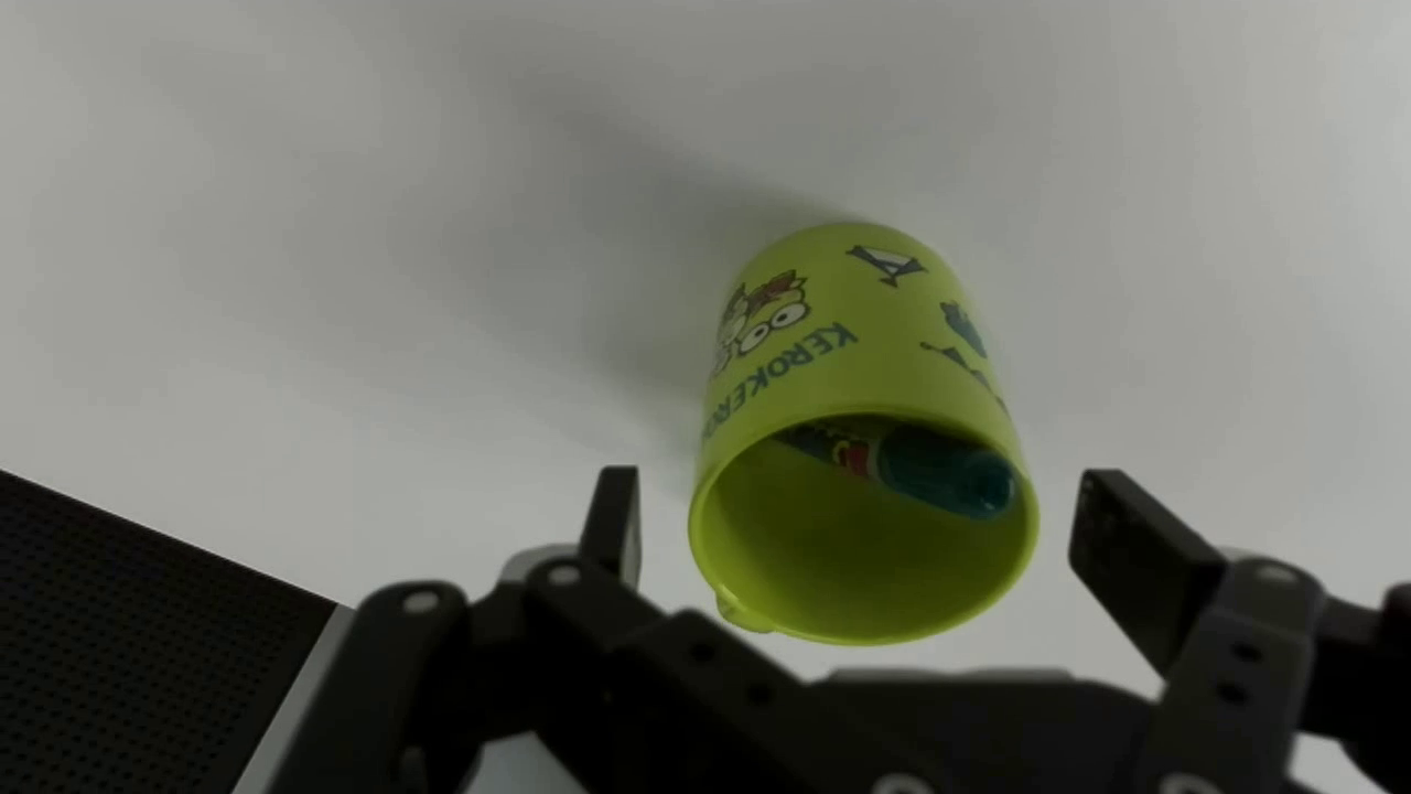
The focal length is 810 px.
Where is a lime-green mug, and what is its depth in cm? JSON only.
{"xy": [844, 566], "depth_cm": 23.5}
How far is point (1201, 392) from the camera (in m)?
0.276
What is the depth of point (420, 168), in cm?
24.9
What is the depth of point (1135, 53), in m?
0.213
